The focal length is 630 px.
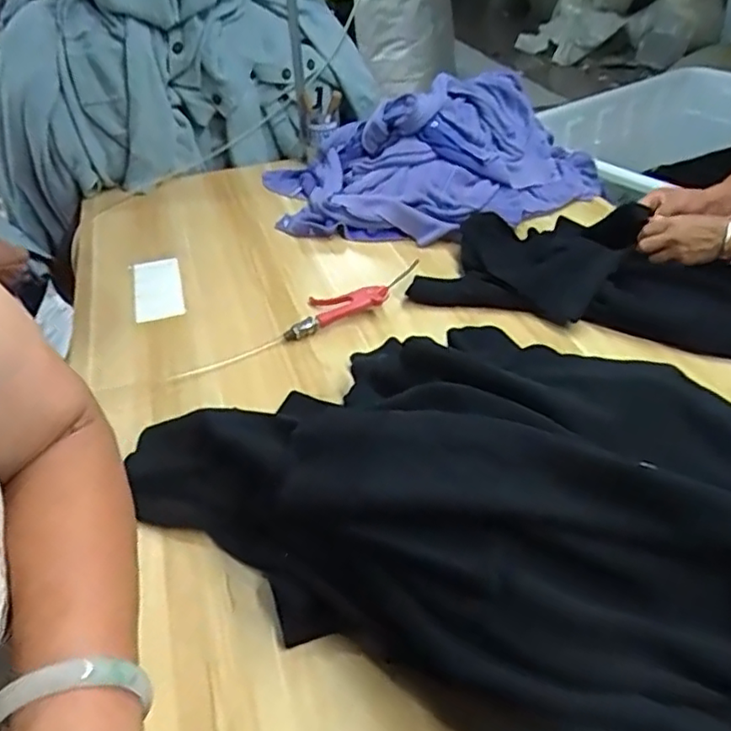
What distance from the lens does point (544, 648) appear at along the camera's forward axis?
441 millimetres

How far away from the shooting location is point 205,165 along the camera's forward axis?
4.697 feet

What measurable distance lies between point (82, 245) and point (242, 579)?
830 millimetres

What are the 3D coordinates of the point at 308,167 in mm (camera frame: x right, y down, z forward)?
(-123, -429, 1370)

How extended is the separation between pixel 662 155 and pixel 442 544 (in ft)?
6.788

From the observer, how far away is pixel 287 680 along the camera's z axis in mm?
545

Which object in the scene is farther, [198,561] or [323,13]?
[323,13]

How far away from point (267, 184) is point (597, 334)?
0.763m

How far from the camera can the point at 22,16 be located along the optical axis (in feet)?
4.397

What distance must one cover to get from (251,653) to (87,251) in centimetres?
86.3

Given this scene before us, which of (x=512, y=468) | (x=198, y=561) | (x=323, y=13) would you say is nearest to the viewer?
(x=512, y=468)

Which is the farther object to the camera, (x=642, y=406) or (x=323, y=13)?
(x=323, y=13)

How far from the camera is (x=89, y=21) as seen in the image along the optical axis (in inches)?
49.51

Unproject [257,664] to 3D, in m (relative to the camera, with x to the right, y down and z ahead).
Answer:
(-0.095, 0.262, 0.557)

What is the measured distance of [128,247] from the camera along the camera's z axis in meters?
1.168

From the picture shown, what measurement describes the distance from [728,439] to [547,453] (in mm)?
151

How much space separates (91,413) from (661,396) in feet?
1.452

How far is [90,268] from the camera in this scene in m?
1.113

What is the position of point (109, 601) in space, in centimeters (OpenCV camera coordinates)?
(-12.7, 11.7, 31.3)

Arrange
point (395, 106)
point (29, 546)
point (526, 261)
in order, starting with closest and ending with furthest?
point (29, 546), point (526, 261), point (395, 106)

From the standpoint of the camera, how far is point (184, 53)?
1289 millimetres

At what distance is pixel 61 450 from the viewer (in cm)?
35.0
